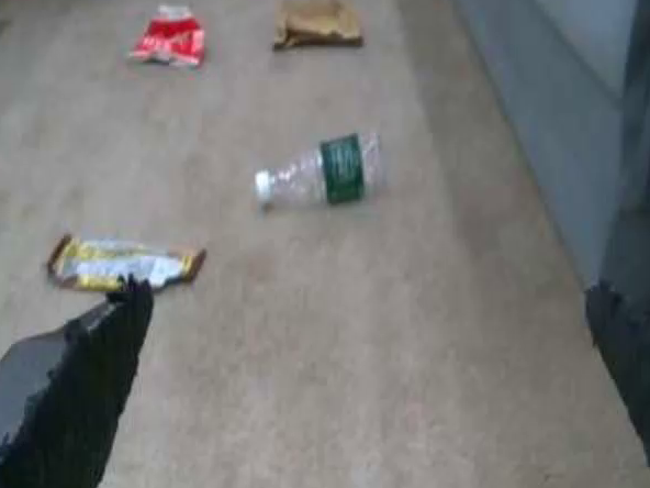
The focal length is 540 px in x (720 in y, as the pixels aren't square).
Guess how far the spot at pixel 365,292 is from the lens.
~64 cm
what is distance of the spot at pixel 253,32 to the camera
~120 cm
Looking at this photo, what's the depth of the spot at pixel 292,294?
~65 cm
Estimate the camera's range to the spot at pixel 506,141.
~83 cm
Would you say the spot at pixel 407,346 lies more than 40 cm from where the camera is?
Yes
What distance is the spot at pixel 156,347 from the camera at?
~61 cm
